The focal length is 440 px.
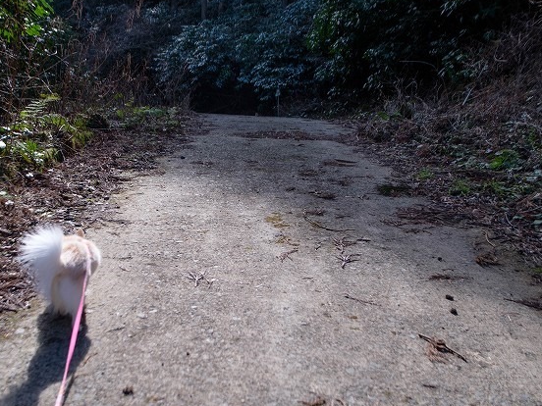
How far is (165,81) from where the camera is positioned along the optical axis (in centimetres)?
1886

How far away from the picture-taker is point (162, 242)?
349 cm

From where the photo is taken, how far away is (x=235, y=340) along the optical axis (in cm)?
231

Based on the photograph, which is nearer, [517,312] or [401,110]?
[517,312]

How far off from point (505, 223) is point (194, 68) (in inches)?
703

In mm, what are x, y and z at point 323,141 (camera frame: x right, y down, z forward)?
(1006, -1201, 8736)

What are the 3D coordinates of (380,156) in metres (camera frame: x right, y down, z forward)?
(1.72, -0.75, 7.23)

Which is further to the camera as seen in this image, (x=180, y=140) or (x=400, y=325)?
(x=180, y=140)

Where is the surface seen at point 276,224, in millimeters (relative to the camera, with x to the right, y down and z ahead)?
(42, 187, 4026)

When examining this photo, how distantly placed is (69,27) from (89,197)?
5816 mm

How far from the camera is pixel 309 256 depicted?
3385 millimetres

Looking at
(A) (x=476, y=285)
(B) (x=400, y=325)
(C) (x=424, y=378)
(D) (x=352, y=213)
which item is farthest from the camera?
(D) (x=352, y=213)

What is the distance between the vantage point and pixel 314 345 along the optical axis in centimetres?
233

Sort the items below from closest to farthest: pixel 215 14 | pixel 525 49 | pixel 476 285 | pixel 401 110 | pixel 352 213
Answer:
pixel 476 285 < pixel 352 213 < pixel 525 49 < pixel 401 110 < pixel 215 14

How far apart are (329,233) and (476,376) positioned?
180 centimetres

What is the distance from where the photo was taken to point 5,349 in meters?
2.12

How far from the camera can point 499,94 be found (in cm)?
755

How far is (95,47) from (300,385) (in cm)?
903

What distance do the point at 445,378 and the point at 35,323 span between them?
2.10 meters

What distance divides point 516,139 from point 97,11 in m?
26.2

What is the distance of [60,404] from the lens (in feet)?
5.83

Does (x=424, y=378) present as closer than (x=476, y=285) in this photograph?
Yes

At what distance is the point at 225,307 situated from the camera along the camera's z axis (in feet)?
8.56
